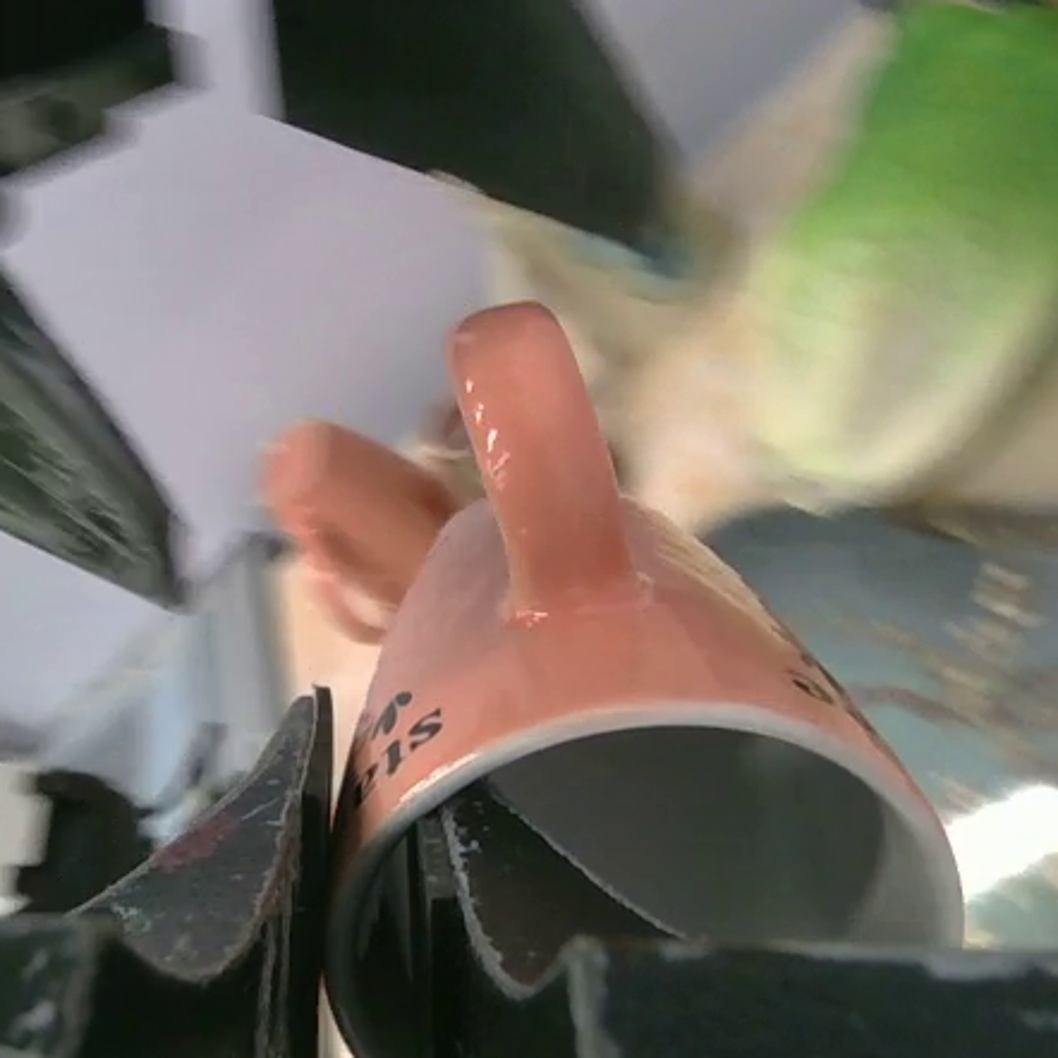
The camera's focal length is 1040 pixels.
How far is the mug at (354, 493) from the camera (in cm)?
55.5
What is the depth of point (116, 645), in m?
0.81
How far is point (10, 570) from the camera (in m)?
0.74
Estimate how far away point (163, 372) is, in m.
0.67
